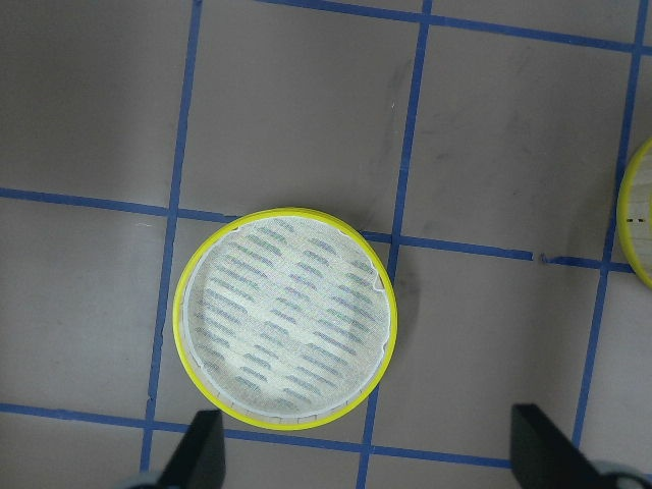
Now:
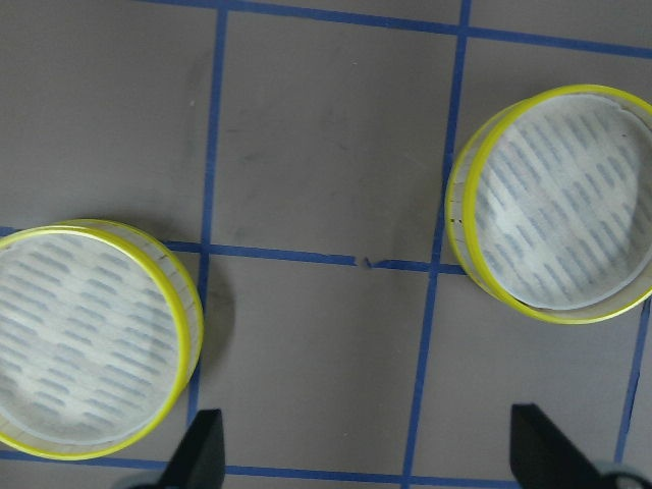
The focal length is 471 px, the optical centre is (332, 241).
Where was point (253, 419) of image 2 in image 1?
[429, 404]
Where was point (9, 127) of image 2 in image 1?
[227, 123]
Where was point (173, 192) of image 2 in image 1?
[370, 186]
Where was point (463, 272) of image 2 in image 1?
[632, 271]
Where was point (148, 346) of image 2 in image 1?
[347, 328]
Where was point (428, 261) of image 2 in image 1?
[599, 259]
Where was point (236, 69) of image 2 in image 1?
[434, 77]
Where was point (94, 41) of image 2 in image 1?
[309, 48]
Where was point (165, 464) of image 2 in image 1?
[343, 445]
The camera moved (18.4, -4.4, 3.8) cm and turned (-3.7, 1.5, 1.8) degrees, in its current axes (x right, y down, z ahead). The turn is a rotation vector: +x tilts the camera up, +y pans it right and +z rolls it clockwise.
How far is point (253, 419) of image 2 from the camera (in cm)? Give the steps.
Same point in image 1: (429, 404)
Lens distortion: small
With the camera's turn undone = (429, 404) rotated by (3.7, -1.5, -1.8) degrees = (419, 367)
Shift in x = 419 − 253 = 166 px
Pixels from centre = 419 − 332 = 87 px
Depth = (focal length × move right − pixels from centre × move ahead) / shift = (471 × 18.4 − 87 × 3.8) / 166 = (8666.4 − 330.6) / 166 = 8335.8 / 166 = 50.2 cm
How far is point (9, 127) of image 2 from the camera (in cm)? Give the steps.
Same point in image 1: (227, 123)
Lens distortion: small
With the camera's turn undone = (227, 123) rotated by (3.7, -1.5, -1.8) degrees = (208, 93)
Shift in x = 208 − 9 = 199 px
Pixels from centre = 208 − 332 = -124 px
Depth = (focal length × move right − pixels from centre × move ahead) / shift = (471 × 18.4 − (-124) × 3.8) / 199 = (8666.4 − (-471.2)) / 199 = 9137.6 / 199 = 45.9 cm
